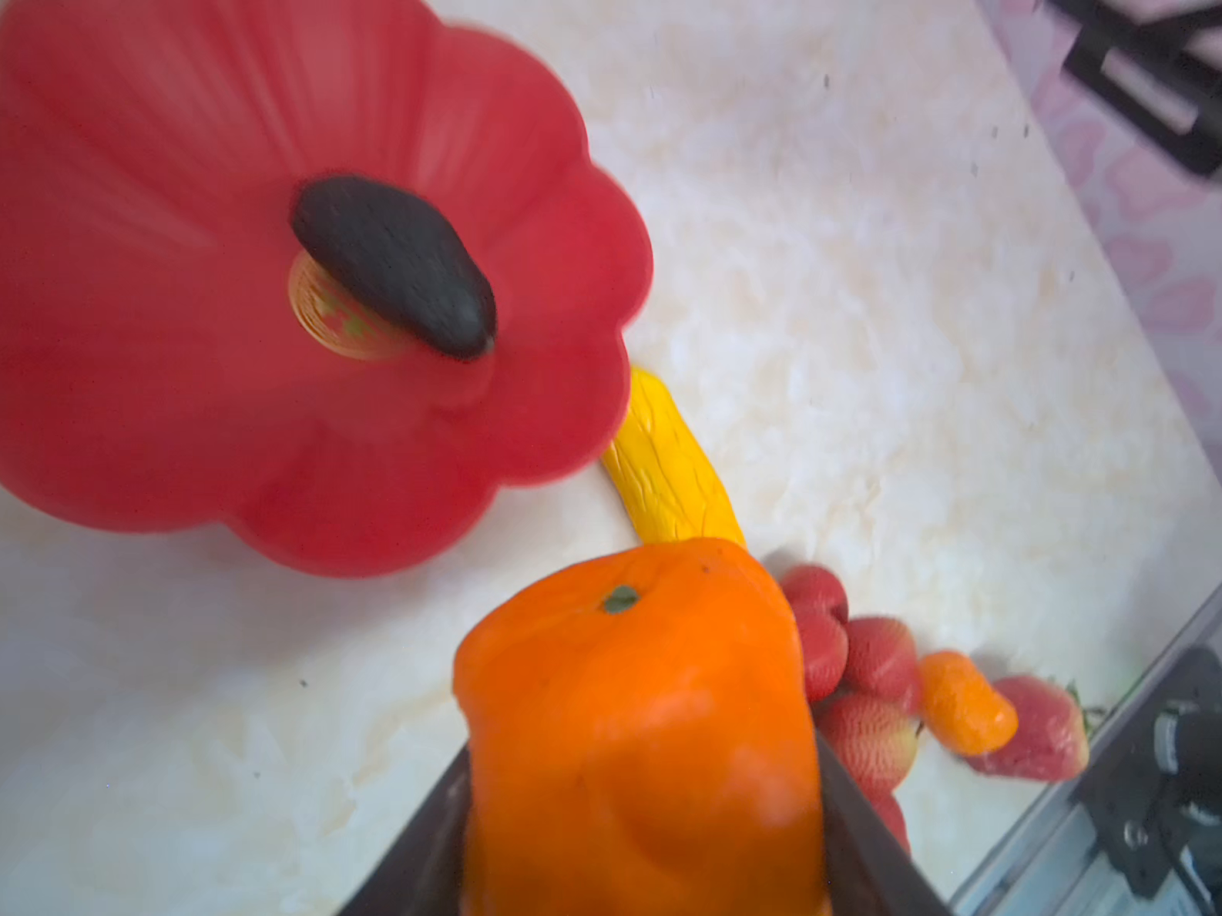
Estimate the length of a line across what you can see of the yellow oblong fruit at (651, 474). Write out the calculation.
Actual size ≈ 4.5 cm
Opposite edges: (618, 491), (701, 450)
Size in the image = sqrt((701 - 618)^2 + (491 - 450)^2) = 93 px
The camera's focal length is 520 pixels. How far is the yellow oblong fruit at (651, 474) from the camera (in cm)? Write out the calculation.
Distance from the camera = focal length * actual size / size in the image = 520 * 4.5 / 93 = 25.2 cm
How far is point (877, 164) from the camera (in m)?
0.421
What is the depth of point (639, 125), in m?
0.338
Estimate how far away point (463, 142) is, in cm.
26.2
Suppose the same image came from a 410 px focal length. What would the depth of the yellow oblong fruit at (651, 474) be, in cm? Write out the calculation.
Distance from the camera = focal length * actual size / size in the image = 410 * 4.5 / 93 = 19.8 cm
